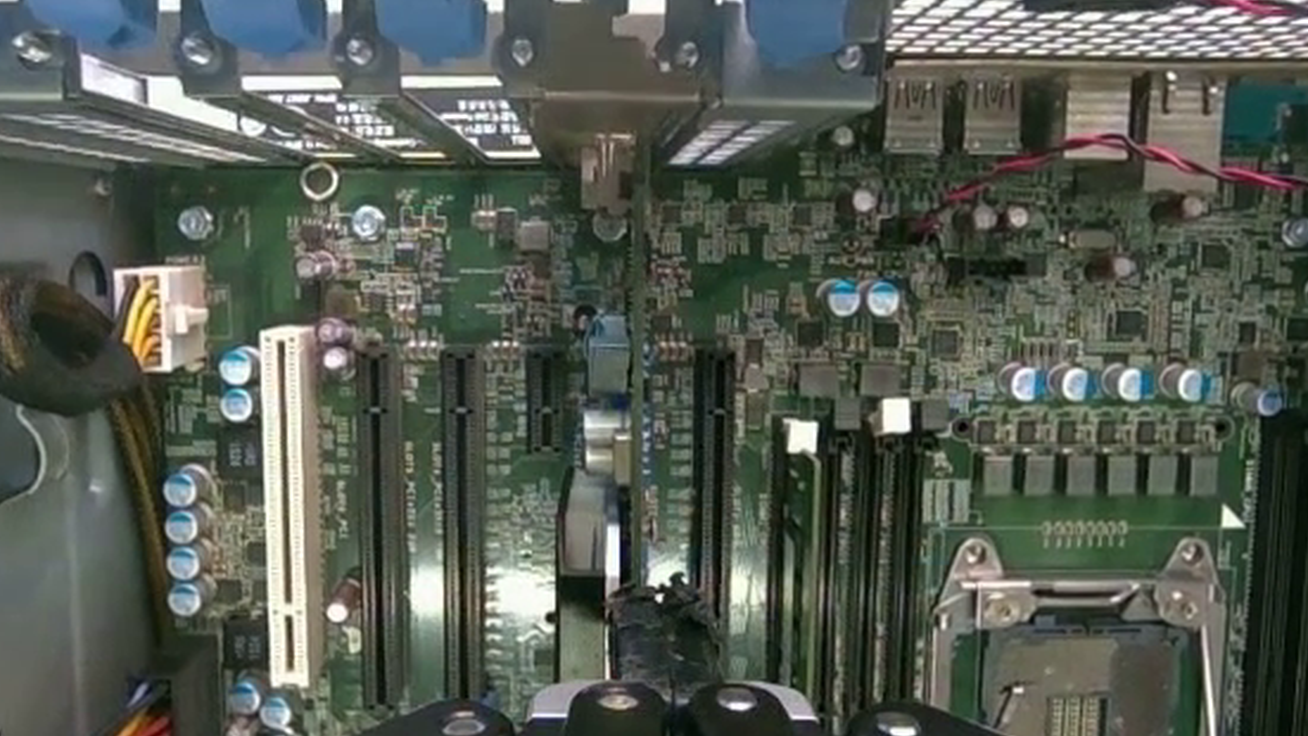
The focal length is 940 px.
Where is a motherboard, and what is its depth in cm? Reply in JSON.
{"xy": [936, 438], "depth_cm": 22.1}
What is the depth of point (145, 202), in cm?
22.5
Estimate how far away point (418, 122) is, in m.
0.147
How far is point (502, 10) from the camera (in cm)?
11.4
